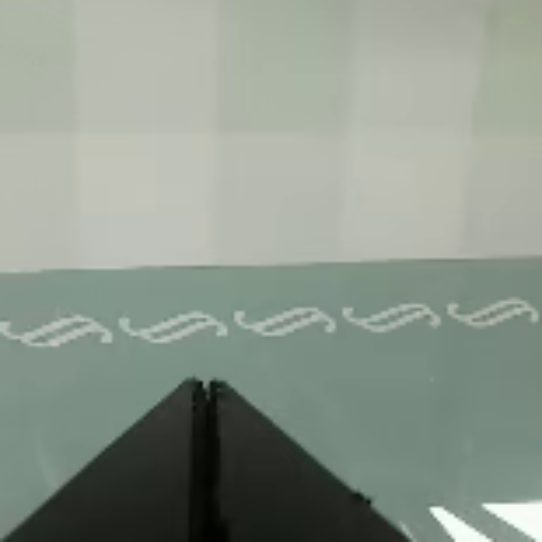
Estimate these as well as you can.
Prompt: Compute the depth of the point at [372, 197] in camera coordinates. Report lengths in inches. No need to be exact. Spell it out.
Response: Ten inches.

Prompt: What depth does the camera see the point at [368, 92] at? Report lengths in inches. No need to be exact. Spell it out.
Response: Ten inches.

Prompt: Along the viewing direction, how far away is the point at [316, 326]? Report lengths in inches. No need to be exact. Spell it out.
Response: Ten inches.

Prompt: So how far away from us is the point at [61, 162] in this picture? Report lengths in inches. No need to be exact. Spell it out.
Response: Nine inches.

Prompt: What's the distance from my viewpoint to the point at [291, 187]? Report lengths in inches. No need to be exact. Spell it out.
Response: Ten inches.

